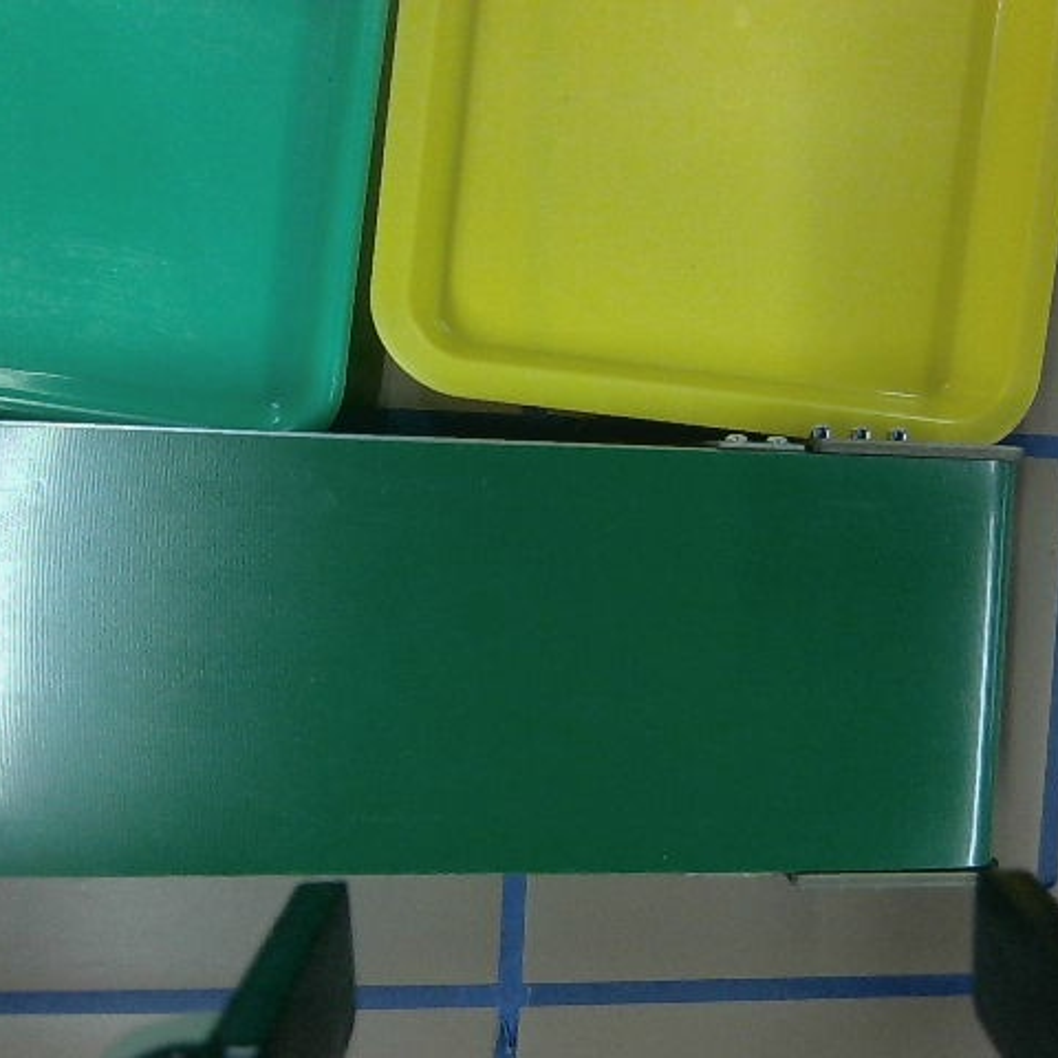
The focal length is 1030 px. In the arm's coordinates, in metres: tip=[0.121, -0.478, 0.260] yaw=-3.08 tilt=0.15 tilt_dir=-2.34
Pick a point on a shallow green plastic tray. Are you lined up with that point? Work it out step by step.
Shallow green plastic tray: pixel (117, 188)
Going straight down, the gripper lands at: (553, 695)
Gap right in the image ~ -0.157 m
Gap up in the image ~ 0.190 m
Image right, in the arm's axes = (cos(yaw), sin(yaw)) = (cos(-3.08), sin(-3.08)) = (-0.998, -0.062)
Image up, in the arm's axes = (-sin(yaw), cos(yaw)) = (0.062, -0.998)
Move = gap right * image right + gap up * image up = -0.157 * (-0.998, -0.062) + 0.190 * (0.062, -0.998) = (0.168, -0.180) m
Goal = tip + move = (0.121, -0.478) + (0.168, -0.180) = (0.289, -0.658) m
Length of the move = sqrt(0.168**2 + (-0.180)**2) = 0.246 m
Lined up (within 0.02 m)? 0.246 >= 0.02, so no
